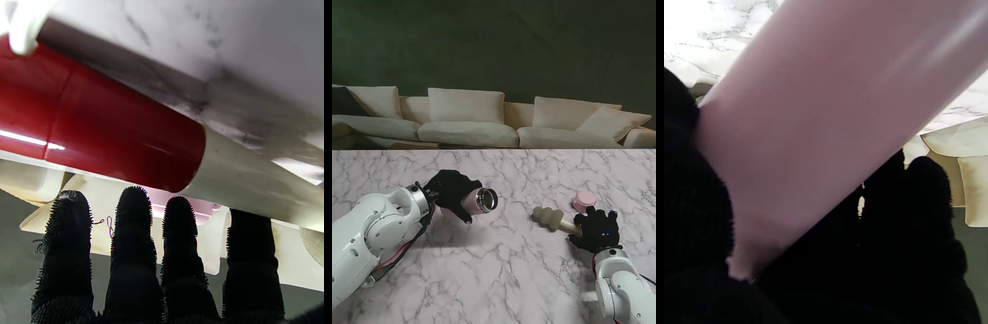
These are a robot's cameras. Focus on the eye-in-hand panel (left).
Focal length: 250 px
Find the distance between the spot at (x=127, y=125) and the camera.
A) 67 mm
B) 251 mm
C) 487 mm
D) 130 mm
A)

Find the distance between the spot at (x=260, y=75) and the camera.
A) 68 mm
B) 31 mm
A)

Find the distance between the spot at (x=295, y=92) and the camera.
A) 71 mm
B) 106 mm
A)

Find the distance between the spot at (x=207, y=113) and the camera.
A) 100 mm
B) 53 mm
A)

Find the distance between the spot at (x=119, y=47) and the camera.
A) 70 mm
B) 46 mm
A)

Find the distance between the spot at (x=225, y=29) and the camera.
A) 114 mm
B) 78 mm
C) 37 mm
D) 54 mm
D)

